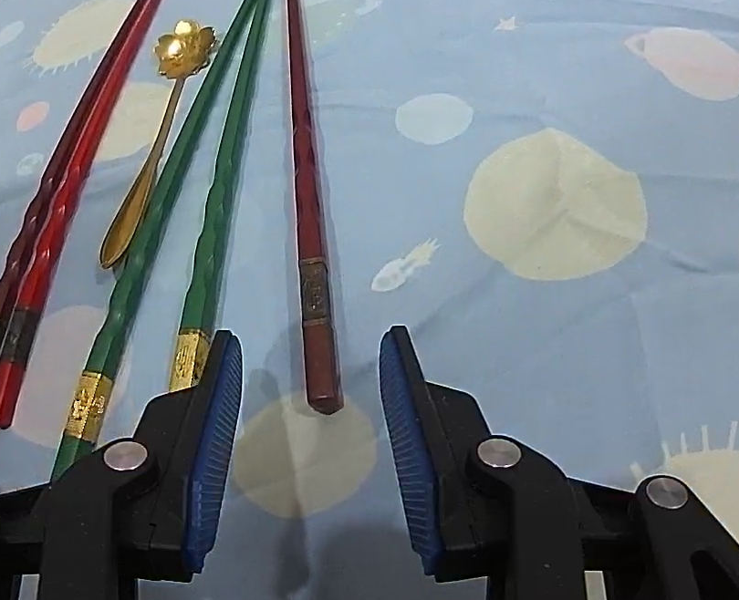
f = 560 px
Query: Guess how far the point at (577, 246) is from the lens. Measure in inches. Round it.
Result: 6in
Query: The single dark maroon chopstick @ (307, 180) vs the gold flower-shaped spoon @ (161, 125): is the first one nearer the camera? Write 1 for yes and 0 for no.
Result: 1
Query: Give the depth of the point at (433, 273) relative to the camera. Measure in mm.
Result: 152mm
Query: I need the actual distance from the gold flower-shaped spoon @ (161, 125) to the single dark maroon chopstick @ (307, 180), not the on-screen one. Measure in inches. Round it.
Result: 3in
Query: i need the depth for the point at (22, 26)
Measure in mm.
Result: 266mm
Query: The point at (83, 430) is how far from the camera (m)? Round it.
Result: 0.14m
